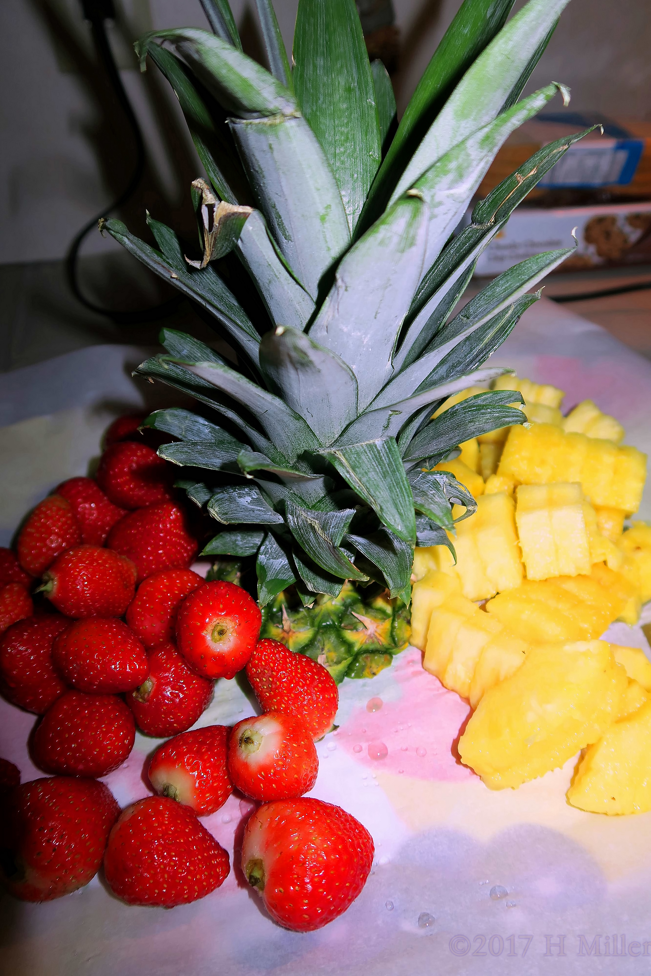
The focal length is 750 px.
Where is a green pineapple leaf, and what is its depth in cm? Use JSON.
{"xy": [242, 506], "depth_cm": 21.6}
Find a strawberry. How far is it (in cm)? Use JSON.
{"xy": [305, 861], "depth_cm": 19.1}
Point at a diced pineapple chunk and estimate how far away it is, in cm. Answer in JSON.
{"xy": [543, 713], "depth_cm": 21.7}
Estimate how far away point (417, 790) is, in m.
0.229
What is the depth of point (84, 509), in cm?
29.3
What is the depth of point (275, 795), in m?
0.212
